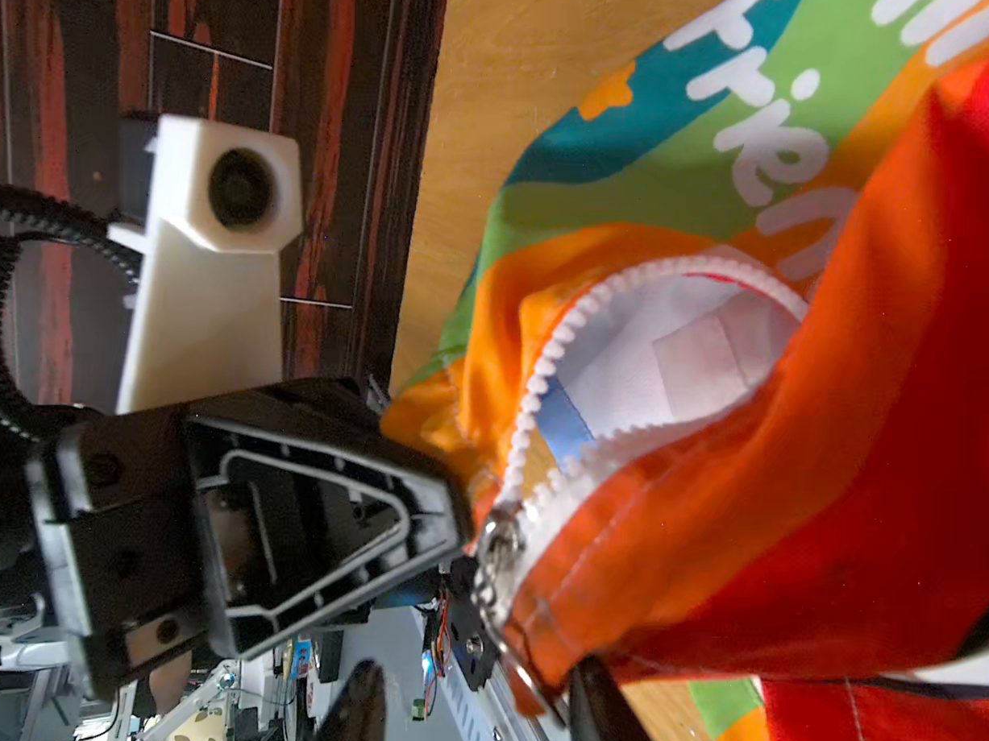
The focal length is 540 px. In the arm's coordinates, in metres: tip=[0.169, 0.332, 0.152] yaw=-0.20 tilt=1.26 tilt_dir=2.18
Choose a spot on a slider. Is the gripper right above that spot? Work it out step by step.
Slider: pixel (496, 541)
Going straight down, the gripper lands at: (463, 685)
Gap right in the picture ~ -0.005 m, ignoring height (the point only appears right of the landing spot because of the viewpoint)
Gap up in the picture ~ 0.023 m
Picture right, in the arm's axes = (cos(yaw), sin(yaw)) = (cos(-0.20), sin(-0.20)) = (0.980, -0.199)
Picture up, in the arm's axes = (-sin(yaw), cos(yaw)) = (0.199, 0.980)
Move = gap right * picture right + gap up * picture up = -0.005 * (0.980, -0.199) + 0.023 * (0.199, 0.980) = (0.000, 0.024) m
Goal = tip + move = (0.169, 0.332) + (0.000, 0.024) = (0.169, 0.356) m
Length of the move = sqrt(0.000**2 + 0.024**2) = 0.024 m
Lined up (within 0.02 m)? 0.024 >= 0.02, so no
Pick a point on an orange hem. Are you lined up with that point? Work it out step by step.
Orange hem: pixel (434, 436)
Going straight down, the gripper lands at: (463, 685)
Gap right in the picture ~ -0.020 m
Gap up in the picture ~ 0.044 m
Picture right, in the arm's axes = (cos(yaw), sin(yaw)) = (cos(-0.20), sin(-0.20)) = (0.980, -0.199)
Picture up, in the arm's axes = (-sin(yaw), cos(yaw)) = (0.199, 0.980)
Move = gap right * picture right + gap up * picture up = -0.020 * (0.980, -0.199) + 0.044 * (0.199, 0.980) = (-0.011, 0.047) m
Goal = tip + move = (0.169, 0.332) + (-0.011, 0.047) = (0.158, 0.379) m
Length of the move = sqrt((-0.011)**2 + 0.047**2) = 0.048 m
Lined up (within 0.02 m)? 0.048 >= 0.02, so no
